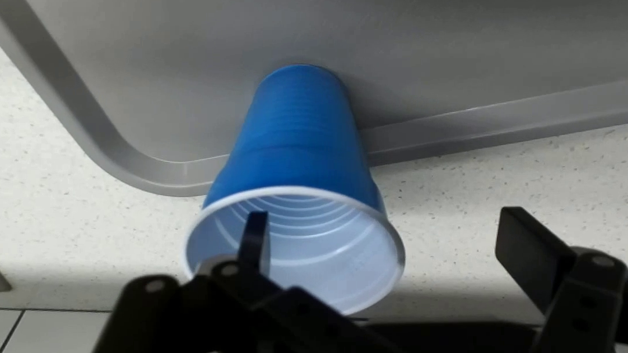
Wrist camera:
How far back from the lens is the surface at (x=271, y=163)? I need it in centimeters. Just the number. 16.1
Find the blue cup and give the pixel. (x=294, y=131)
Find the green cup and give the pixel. No green cup in this image.
